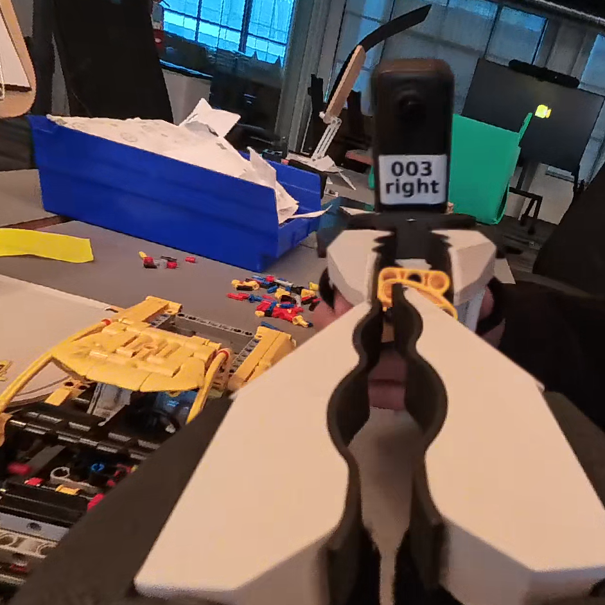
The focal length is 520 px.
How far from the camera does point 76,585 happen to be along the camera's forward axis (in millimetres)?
67

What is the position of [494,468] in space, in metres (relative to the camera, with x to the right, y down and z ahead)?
(0.030, 0.026, 0.074)

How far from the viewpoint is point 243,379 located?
12.17 inches

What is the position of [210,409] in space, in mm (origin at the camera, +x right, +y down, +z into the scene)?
(-15, 20, 95)

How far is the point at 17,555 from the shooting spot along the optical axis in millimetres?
217

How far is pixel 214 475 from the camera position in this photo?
80 millimetres

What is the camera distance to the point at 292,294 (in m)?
0.593

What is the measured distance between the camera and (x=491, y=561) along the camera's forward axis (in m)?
0.061

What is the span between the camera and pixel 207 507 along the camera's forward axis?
0.075m

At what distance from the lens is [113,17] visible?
1.548m

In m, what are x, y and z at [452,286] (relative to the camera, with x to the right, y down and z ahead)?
(0.052, -0.005, 0.171)

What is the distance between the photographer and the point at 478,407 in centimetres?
8.7
